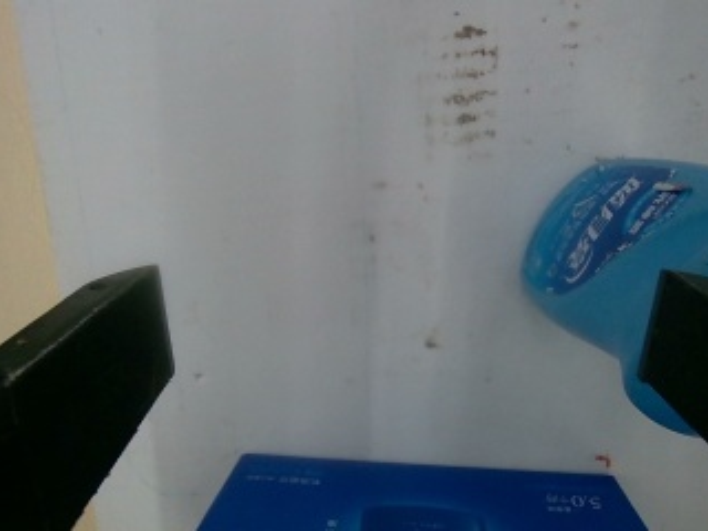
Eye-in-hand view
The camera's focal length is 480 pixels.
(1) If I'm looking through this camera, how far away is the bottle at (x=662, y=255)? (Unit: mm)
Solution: approx. 150 millimetres
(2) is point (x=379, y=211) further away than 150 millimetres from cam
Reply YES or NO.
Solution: YES
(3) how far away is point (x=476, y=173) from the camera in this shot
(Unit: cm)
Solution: approx. 27.4 centimetres
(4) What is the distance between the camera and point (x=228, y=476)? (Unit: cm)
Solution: approx. 33.5 centimetres
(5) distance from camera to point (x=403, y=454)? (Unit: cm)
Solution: approx. 31.7 centimetres
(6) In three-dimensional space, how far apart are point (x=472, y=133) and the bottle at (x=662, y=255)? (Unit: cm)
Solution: approx. 14.3 centimetres
